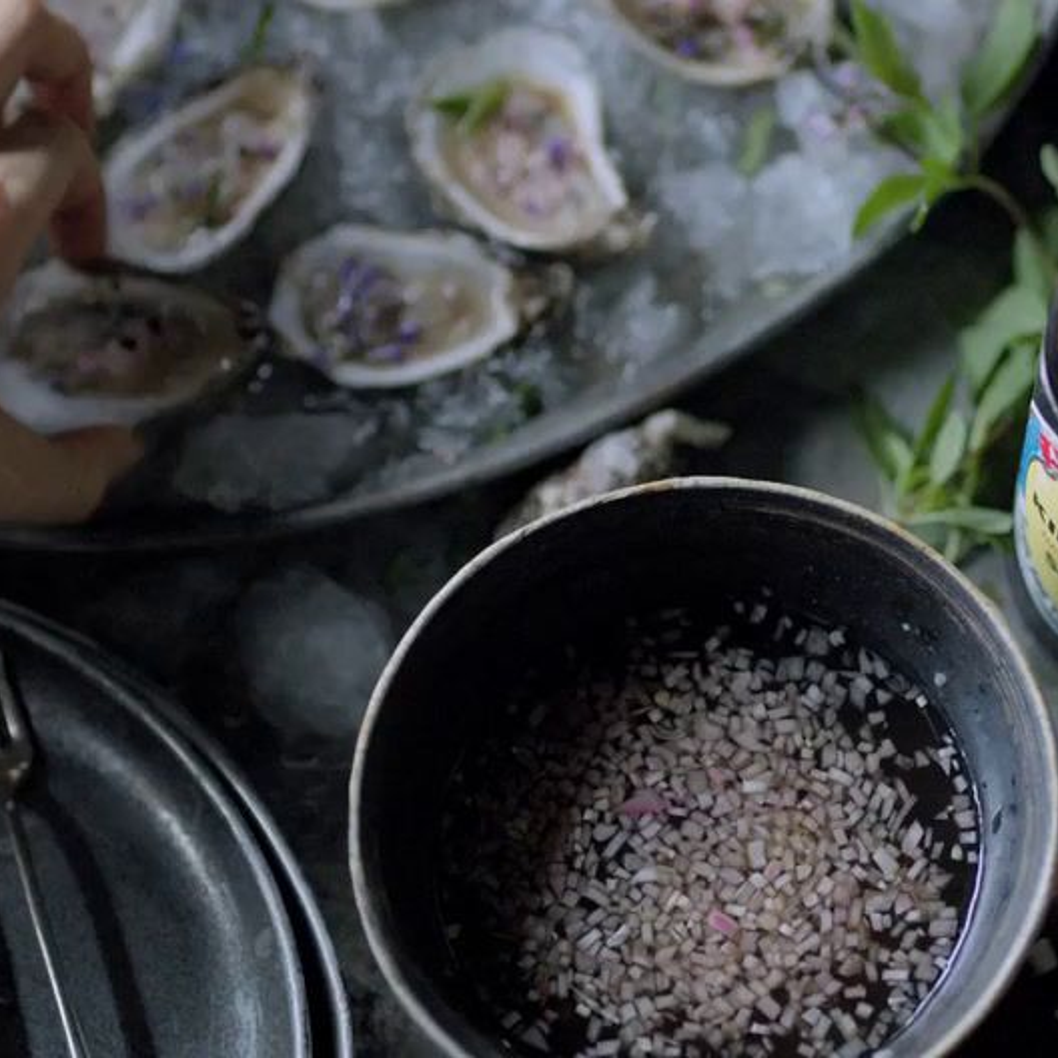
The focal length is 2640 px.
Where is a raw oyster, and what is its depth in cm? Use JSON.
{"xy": [399, 305], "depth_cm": 73.4}
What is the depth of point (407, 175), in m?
0.75
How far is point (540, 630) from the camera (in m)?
0.64
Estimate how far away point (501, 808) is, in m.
0.64
